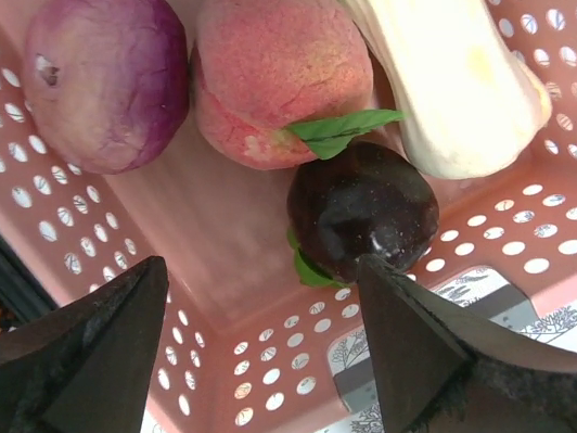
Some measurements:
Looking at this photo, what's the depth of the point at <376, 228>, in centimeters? It's about 19 cm away.
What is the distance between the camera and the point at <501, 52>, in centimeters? 17 cm, roughly.
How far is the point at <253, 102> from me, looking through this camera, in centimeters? Depth: 16 cm.
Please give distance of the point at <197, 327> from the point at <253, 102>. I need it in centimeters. That's roughly 13 cm.
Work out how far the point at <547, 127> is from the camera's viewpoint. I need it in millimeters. I'd say 214 mm.
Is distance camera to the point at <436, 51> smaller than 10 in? yes
